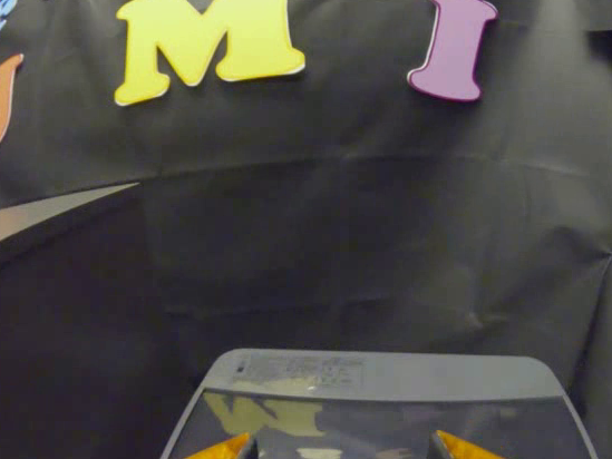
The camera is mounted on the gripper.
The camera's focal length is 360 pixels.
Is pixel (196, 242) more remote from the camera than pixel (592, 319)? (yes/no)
yes
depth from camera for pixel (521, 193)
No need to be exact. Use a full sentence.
Pixel (521, 193) appears at a camera distance of 23 inches.
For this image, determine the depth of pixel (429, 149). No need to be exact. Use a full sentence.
In this image, the depth of pixel (429, 149) is roughly 24 inches.
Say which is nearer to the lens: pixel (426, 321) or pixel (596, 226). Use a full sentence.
Of pixel (426, 321) and pixel (596, 226), the camera is closer to pixel (596, 226).
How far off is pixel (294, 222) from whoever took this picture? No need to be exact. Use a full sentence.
The image puts pixel (294, 222) at a depth of 27 inches.
